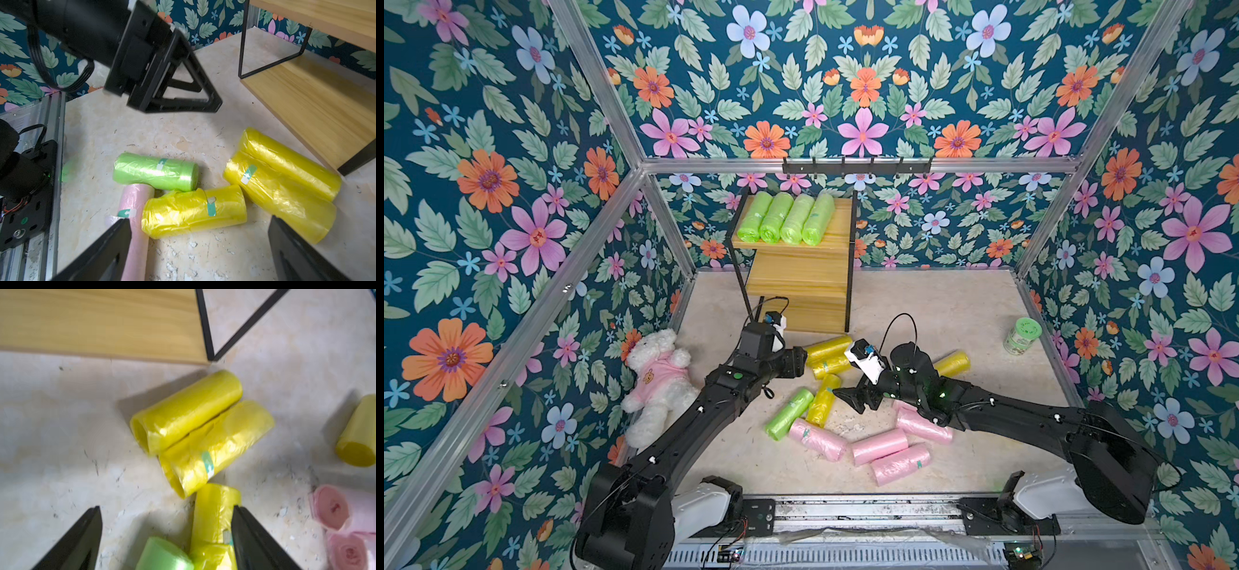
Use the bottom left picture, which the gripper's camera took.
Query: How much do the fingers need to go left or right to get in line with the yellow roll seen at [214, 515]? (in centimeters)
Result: right by 4.3
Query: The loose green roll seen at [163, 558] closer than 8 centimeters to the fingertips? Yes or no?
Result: No.
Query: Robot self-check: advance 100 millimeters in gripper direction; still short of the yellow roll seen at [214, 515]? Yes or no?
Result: No.
